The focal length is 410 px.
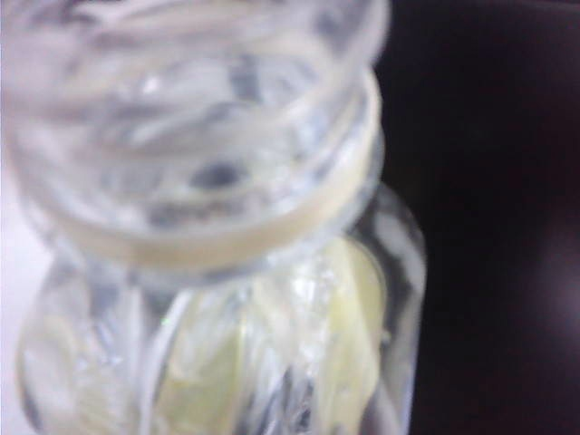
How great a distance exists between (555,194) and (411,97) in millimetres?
77

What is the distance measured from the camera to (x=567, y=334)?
19.0cm

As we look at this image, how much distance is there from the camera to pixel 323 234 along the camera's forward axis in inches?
8.30

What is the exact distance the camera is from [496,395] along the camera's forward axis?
20.7cm

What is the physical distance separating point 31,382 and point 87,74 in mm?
159

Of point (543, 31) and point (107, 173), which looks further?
point (107, 173)

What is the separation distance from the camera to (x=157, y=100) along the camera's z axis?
23.3 centimetres

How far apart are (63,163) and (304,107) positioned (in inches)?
5.12

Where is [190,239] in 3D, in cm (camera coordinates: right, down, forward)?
(-5.4, 1.2, 21.2)

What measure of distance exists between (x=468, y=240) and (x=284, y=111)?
12.1 cm

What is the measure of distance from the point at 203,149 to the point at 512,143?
0.504 feet

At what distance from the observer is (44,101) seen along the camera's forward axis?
0.732 feet

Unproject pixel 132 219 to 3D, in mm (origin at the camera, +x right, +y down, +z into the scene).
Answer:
(-82, 2, 209)

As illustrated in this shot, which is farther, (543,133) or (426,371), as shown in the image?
(426,371)

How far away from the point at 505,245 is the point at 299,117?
0.408 feet

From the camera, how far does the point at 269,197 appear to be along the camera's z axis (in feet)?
0.737

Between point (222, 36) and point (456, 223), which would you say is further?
point (222, 36)

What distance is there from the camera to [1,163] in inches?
8.01

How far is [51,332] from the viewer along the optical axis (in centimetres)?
17.8

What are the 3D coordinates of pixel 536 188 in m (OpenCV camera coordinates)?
(0.108, -0.013, 0.186)

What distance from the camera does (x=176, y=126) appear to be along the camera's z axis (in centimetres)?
22.9
